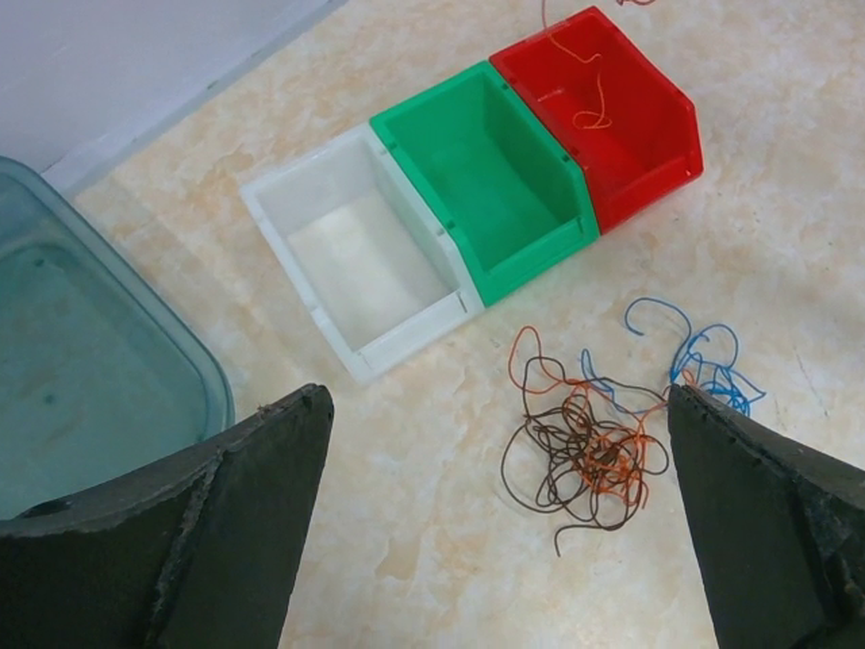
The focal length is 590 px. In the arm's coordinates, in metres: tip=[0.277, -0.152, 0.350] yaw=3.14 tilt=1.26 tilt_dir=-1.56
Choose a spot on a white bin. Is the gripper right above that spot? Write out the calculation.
White bin: pixel (358, 239)
Going straight down, the gripper lands at: (513, 510)
Offset right in the picture: about -0.140 m
Offset up in the picture: about 0.236 m
Picture right, in the arm's axes = (cos(yaw), sin(yaw)) = (cos(3.14), sin(3.14)) = (-1.000, 0.002)
Picture up, in the arm's axes = (-sin(yaw), cos(yaw)) = (-0.002, -1.000)
Move = offset right * picture right + offset up * picture up = -0.140 * (-1.000, 0.002) + 0.236 * (-0.002, -1.000) = (0.140, -0.236) m
New position = tip + move = (0.277, -0.152) + (0.140, -0.236) = (0.417, -0.388) m
Length of the move = sqrt(0.140^2 + (-0.236)^2) = 0.274 m
Lined up (within 0.02 m)? 0.274 >= 0.02, so no
